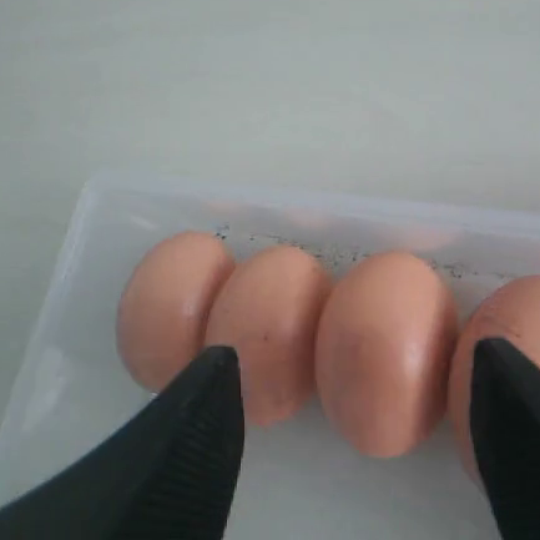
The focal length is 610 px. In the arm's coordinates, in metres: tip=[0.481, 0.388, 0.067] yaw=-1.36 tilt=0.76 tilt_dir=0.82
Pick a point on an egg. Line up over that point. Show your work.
Egg: pixel (387, 334)
Where the gripper would land: (436, 385)
Gap right in the picture ≈ -0.012 m
Gap up in the picture ≈ 0.013 m
Picture right, in the arm's axes = (cos(yaw), sin(yaw)) = (cos(-1.36), sin(-1.36)) = (0.209, -0.978)
Picture up, in the arm's axes = (-sin(yaw), cos(yaw)) = (0.978, 0.209)
Move = gap right × picture right + gap up × picture up = -0.012 × (0.209, -0.978) + 0.013 × (0.978, 0.209) = (0.010, 0.014) m
Target = tip + move = (0.481, 0.388) + (0.010, 0.014) = (0.491, 0.402) m
Distance to move = √(0.010² + 0.014²) = 0.017 m
Lined up before the move (within 0.02 m)? 0.017 < 0.02, so yes
